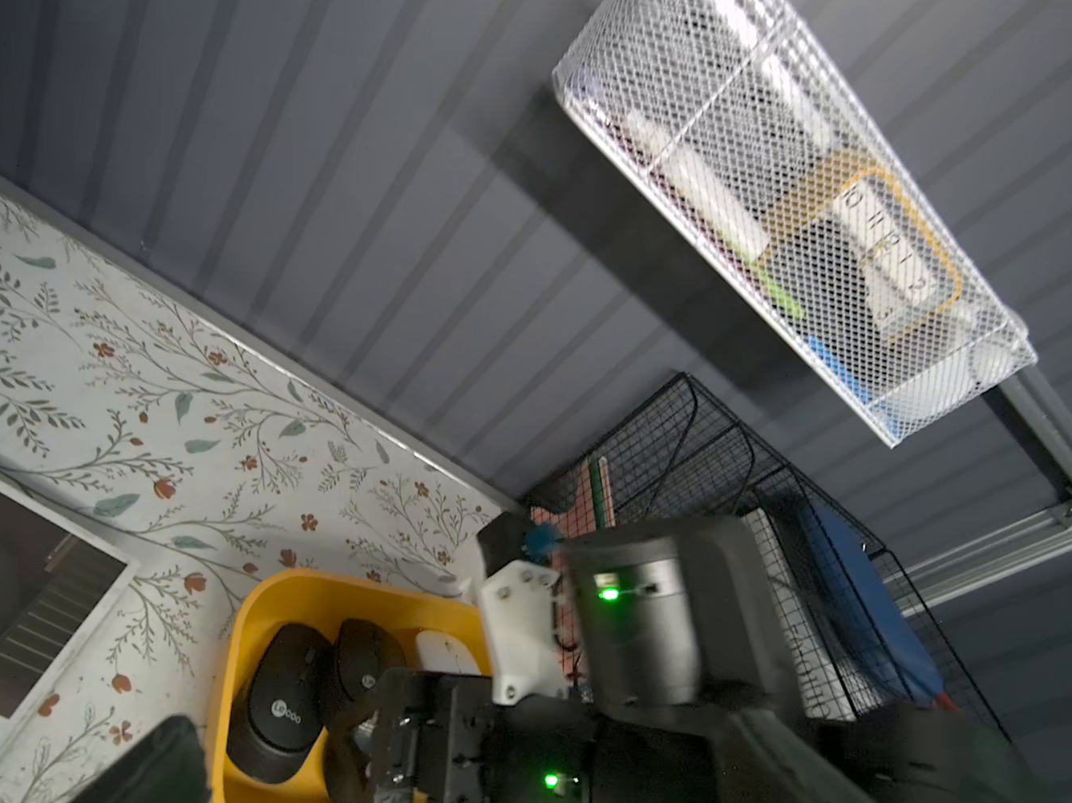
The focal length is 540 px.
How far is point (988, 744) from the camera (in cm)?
15.4
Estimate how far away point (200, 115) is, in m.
0.460
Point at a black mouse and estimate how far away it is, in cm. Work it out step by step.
Position in the image: (274, 720)
Endpoints: (248, 683), (321, 726)
Size in pixels = √((321 − 248)² + (726 − 683)²) = 85 px
Actual size ≈ 5.5 cm
Distance = focal length × actual size / size in pixels = 540 × 5.5 / 85 = 34.9 cm
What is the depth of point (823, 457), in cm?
62.9
